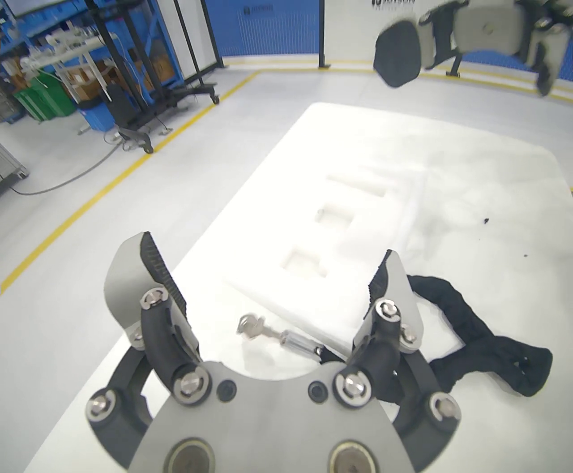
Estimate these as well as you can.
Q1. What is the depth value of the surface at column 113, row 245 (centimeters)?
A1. Looks like 119 centimeters.

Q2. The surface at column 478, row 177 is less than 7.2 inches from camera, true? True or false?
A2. False

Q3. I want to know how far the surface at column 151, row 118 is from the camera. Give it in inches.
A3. 78 inches or so.

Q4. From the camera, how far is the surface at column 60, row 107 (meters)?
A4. Somewhere near 2.85 meters.

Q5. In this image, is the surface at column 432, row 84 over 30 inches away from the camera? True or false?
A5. True

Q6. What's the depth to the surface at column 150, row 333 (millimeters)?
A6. Around 73 millimeters.

